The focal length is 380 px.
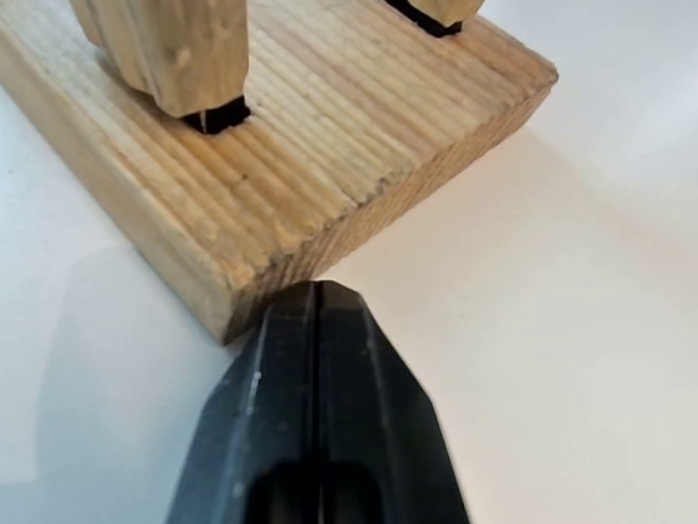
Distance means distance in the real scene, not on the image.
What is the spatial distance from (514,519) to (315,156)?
94 millimetres

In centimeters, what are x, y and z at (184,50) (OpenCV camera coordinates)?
(-3.2, -4.2, 7.4)

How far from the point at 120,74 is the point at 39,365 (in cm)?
6.9

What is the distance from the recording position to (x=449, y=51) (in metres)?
0.14

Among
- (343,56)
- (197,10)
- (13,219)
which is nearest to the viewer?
(197,10)

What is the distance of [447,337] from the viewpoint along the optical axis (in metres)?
0.10

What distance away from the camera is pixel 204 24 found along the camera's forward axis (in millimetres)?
72

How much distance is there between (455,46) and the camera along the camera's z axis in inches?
5.55

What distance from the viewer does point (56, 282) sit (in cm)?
8.7

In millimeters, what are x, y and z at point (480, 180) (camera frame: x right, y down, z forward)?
(49, -30, 146)

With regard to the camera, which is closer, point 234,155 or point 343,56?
point 234,155

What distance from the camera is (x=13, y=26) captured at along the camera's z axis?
0.09 metres

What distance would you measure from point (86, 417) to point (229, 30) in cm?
8.5

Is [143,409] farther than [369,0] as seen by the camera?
No

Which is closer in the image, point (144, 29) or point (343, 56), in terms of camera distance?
point (144, 29)

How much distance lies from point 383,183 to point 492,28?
0.11 m

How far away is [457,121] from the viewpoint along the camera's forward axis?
0.12 meters

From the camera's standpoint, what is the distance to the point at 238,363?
2.51 inches

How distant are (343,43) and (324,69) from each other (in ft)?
0.06

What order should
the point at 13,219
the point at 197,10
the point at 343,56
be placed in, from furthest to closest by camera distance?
the point at 343,56 > the point at 13,219 > the point at 197,10

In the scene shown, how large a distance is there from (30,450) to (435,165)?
0.12 meters

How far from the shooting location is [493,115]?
0.406 ft

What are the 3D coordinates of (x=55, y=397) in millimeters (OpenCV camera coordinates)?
(-61, 28, 76)
